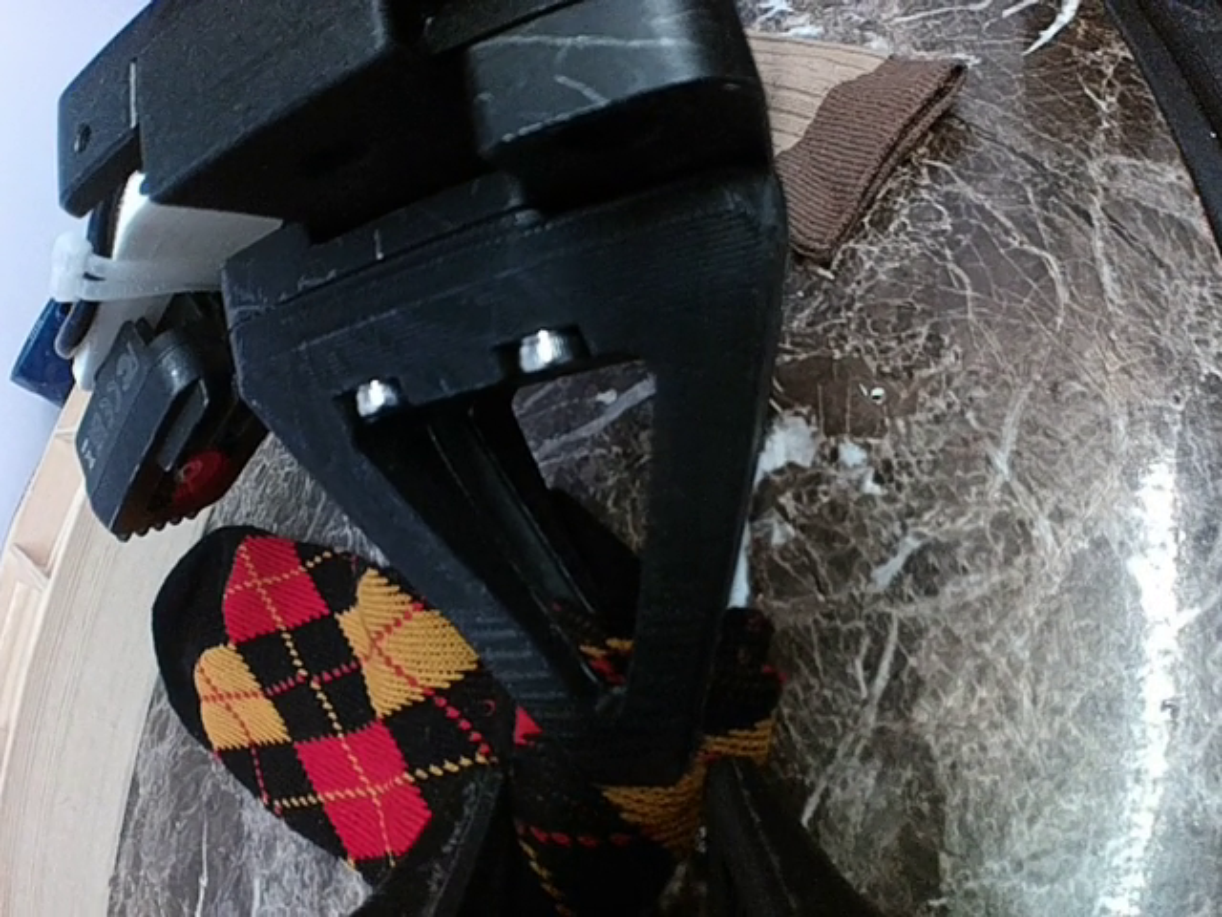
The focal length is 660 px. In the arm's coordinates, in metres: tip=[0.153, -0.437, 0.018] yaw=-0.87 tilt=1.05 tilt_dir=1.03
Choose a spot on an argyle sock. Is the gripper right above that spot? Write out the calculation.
Argyle sock: pixel (337, 692)
Spot straight below the gripper: (609, 807)
Error right in the image ≈ -0.079 m
Error up in the image ≈ 0.026 m
Image right, in the arm's axes = (cos(yaw), sin(yaw)) = (cos(-0.87), sin(-0.87)) = (0.645, -0.764)
Image up, in the arm's axes = (-sin(yaw), cos(yaw)) = (0.764, 0.645)
Move = error right · image right + error up · image up = -0.079 · (0.645, -0.764) + 0.026 · (0.764, 0.645) = (-0.031, 0.077) m
New position = tip + move = (0.153, -0.437) + (-0.031, 0.077) = (0.122, -0.360) m
Distance to move = √((-0.031)² + 0.077²) = 0.083 m
Lined up (within 0.02 m)? 0.083 ≥ 0.02, so no
